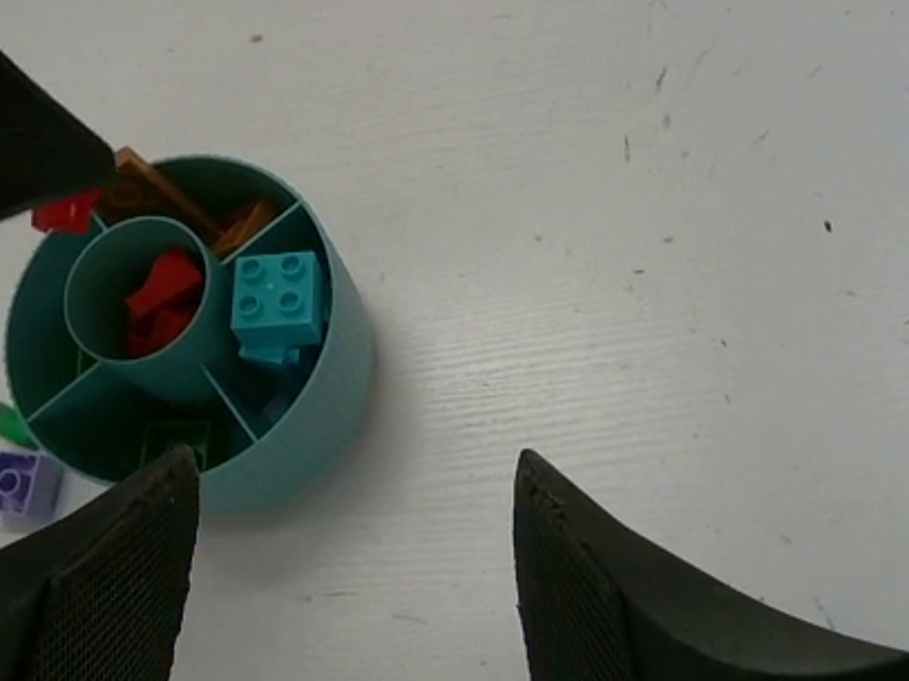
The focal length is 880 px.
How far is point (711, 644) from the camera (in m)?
0.071
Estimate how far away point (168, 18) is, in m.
0.540
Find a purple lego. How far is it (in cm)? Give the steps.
Pixel: (18, 487)
Opposite edges: (12, 517), (27, 454)
Apparent span = √((27 − 12)² + (517 − 454)²) = 65 px
Real span ≈ 3.2 cm
Depth = focal length × real span / apparent span = 880 × 3.2 / 65 = 43.3 cm
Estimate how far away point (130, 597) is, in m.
0.111
